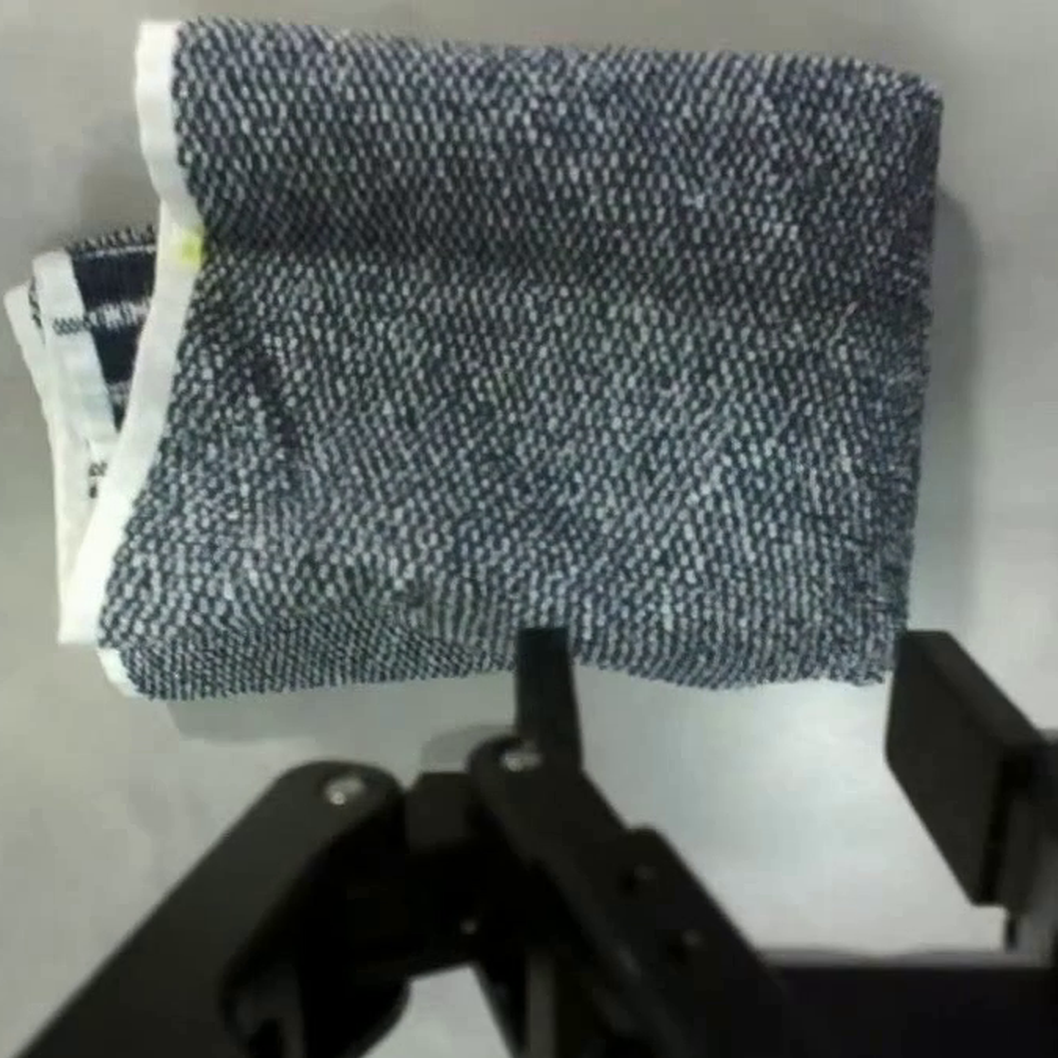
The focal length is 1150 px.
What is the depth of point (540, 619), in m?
0.28
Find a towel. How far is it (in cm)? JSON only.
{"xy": [485, 371], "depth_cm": 26.6}
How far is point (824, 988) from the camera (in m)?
0.09
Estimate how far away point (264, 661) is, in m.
0.30
